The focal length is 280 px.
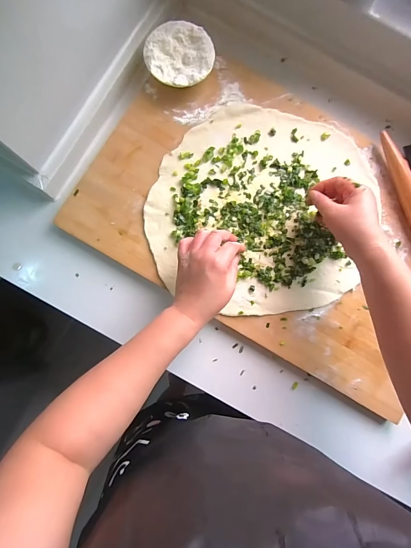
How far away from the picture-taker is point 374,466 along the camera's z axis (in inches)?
18.21

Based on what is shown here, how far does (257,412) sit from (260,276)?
0.222 m

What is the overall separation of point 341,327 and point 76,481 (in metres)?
0.406

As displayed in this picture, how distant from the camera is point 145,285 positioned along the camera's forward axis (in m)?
0.453

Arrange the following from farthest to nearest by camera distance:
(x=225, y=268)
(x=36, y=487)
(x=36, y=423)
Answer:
(x=225, y=268) > (x=36, y=423) > (x=36, y=487)

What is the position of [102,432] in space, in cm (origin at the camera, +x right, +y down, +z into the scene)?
(-10.2, 15.7, 27.9)

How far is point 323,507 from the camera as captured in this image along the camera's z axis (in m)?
0.185

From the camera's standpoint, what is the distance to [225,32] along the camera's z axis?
50.0 centimetres

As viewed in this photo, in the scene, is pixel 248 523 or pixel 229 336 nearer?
pixel 248 523

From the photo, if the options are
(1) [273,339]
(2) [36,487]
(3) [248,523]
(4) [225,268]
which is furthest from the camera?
(1) [273,339]

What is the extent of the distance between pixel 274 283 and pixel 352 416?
0.266m

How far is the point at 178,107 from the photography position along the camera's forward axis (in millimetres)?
478

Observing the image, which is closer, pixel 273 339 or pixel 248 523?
pixel 248 523

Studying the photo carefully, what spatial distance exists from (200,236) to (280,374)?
269 millimetres

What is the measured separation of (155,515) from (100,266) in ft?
1.173

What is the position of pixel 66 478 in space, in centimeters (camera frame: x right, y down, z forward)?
(-12.2, 18.0, 24.9)

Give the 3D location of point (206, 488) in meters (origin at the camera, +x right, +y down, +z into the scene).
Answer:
(0.001, 0.157, 0.206)

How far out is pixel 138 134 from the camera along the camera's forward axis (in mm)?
471

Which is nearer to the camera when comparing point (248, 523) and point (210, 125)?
point (248, 523)

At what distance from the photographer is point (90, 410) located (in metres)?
0.268

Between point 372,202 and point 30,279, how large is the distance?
0.517 meters

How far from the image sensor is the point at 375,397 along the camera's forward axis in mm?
452

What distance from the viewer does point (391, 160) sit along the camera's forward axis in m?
0.468
